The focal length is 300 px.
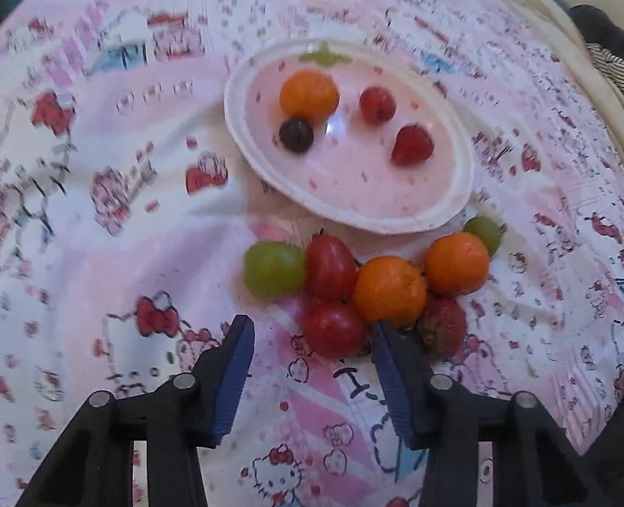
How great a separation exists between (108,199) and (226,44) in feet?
0.52

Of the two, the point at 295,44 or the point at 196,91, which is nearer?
the point at 196,91

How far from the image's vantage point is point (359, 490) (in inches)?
4.28

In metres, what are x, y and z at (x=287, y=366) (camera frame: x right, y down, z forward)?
(-0.013, 0.058, 0.147)

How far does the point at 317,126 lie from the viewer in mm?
212

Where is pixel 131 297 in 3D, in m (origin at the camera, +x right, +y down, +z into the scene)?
(-0.087, 0.021, 0.124)

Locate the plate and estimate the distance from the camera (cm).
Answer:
[460, 189], 19.9 cm

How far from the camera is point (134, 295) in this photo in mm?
125

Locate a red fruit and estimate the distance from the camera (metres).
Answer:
(334, 328), 0.143 metres

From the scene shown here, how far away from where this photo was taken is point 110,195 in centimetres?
15.6

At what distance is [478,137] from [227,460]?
0.33 meters

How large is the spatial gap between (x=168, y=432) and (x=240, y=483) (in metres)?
0.08

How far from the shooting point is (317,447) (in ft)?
0.39

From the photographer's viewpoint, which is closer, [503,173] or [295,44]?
[295,44]

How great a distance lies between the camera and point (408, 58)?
236 millimetres

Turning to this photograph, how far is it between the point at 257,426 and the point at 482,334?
152 mm

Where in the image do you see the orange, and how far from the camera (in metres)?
(390, 291), 0.147 metres

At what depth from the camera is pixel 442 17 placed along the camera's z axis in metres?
0.33

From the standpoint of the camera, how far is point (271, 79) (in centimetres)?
20.5

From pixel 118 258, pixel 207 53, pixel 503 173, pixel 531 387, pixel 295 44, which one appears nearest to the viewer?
pixel 118 258
